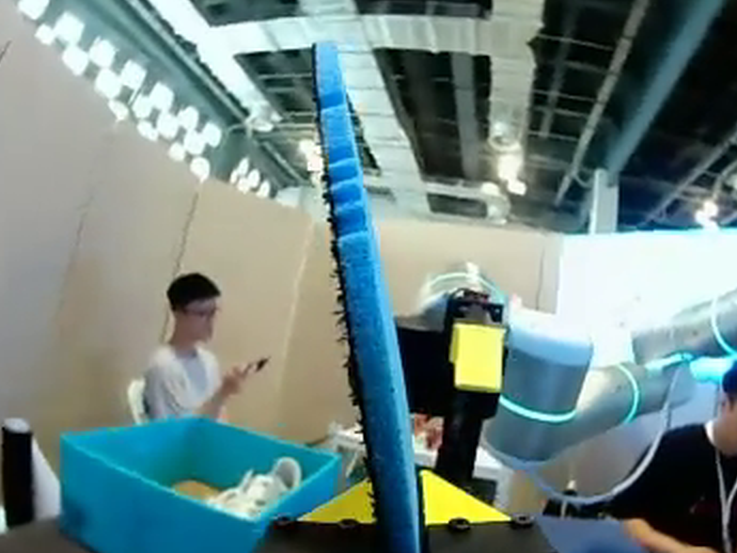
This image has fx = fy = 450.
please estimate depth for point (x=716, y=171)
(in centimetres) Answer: 538
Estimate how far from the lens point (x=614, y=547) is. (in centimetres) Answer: 71
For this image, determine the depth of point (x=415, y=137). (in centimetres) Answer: 732
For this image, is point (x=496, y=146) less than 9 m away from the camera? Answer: Yes.
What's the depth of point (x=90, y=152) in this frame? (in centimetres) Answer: 165
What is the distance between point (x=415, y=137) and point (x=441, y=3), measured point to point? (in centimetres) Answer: 288
